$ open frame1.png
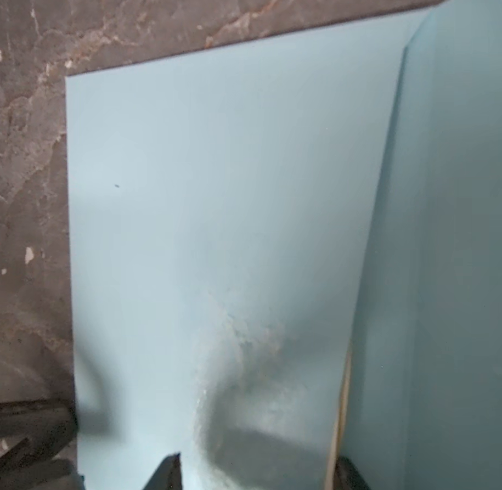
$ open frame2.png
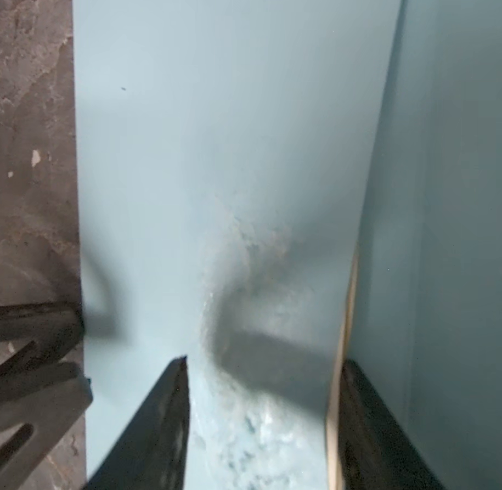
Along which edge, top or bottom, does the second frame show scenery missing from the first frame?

Bottom

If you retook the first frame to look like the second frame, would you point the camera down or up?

Down

